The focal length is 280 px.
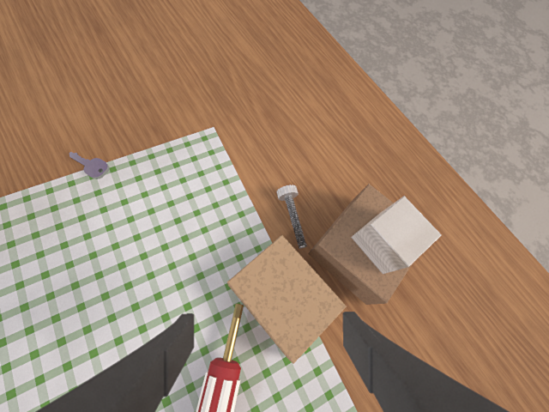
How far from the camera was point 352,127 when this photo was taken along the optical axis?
30.7cm

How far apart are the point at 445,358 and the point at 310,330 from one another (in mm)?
129

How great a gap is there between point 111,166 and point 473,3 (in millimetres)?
2325

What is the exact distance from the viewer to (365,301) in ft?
0.77

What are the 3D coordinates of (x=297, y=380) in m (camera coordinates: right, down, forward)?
(0.018, 0.135, 0.212)

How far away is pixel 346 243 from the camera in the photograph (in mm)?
217

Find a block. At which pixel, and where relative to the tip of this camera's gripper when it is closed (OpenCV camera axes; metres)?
(396, 236), offset (0.085, -0.041, 0.048)

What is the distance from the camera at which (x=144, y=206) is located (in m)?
0.25

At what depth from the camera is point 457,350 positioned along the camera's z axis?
234 millimetres

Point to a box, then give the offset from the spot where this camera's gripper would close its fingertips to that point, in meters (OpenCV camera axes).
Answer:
[286, 298], offset (0.012, 0.006, 0.066)

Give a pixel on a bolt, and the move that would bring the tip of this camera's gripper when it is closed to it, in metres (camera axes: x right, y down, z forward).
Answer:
[287, 196], offset (0.015, -0.070, 0.117)

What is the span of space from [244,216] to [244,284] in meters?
0.07

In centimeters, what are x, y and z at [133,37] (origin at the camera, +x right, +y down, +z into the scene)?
(-16.3, -19.5, 31.8)

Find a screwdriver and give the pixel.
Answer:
(222,375)

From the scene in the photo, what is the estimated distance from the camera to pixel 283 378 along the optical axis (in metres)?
0.21

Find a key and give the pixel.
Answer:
[92, 166]

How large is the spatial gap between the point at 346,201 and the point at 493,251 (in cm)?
15.3

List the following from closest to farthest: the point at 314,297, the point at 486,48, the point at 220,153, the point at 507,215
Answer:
the point at 314,297 < the point at 220,153 < the point at 507,215 < the point at 486,48

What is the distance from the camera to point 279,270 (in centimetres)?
20.9

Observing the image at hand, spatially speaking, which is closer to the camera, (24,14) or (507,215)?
(24,14)

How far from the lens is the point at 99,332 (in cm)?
20.9

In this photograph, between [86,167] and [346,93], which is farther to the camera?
[346,93]
